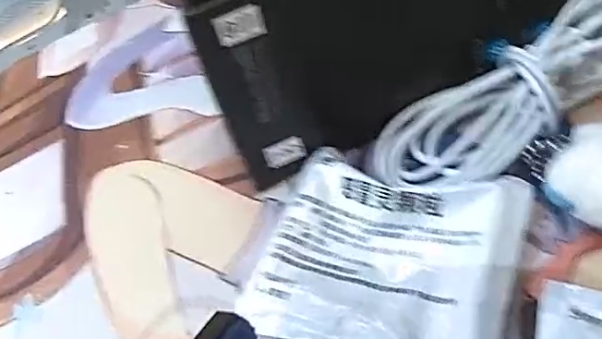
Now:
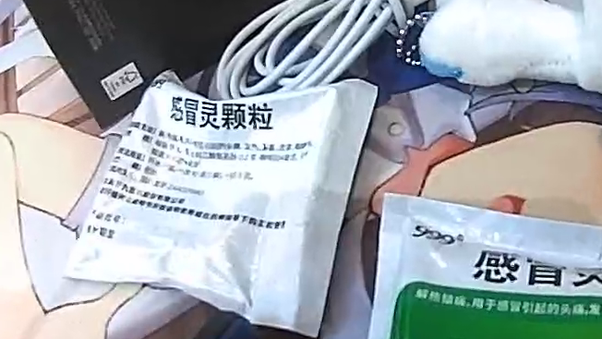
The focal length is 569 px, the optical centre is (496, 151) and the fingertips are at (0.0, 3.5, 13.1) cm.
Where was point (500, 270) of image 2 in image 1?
out of view
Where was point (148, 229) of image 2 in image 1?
[321, 295]
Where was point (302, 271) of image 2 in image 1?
out of view
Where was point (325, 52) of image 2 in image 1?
[486, 148]
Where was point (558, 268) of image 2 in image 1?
out of view
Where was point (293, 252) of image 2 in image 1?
[464, 327]
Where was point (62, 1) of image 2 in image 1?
[239, 76]
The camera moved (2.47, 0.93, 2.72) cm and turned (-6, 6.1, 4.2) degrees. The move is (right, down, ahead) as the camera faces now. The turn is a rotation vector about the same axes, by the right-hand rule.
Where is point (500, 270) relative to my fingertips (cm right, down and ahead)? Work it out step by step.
Same point in image 1: out of view, so can't triangulate
Depth by eye ≈ 12.0 cm
Right of the camera = (x - centre x) · depth / focal length = (500 - 496) · 12.0 / 569 = 0.1 cm
Down from the camera = (y - centre y) · depth / focal length = (270 - 151) · 12.0 / 569 = 2.5 cm
From the fingertips = (right, down, depth) - fingertips = (0.1, 2.5, 12.0) - (0.0, 3.5, 13.1) = (0.1, -1.0, -1.1) cm
If I closed now, would that point be between the fingertips? maybe
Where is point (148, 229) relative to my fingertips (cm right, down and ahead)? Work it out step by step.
Same point in image 1: (321, 295)
Lens distortion: too large to triangulate
Depth by eye ≈ 12.4 cm
Right of the camera ≈ -8.9 cm
Down from the camera ≈ 2.0 cm
From the fingertips = (right, down, depth) - fingertips = (-8.9, 2.0, 12.4) - (0.0, 3.5, 13.1) = (-8.9, -1.5, -0.7) cm
If I closed now, would that point be between the fingertips? no
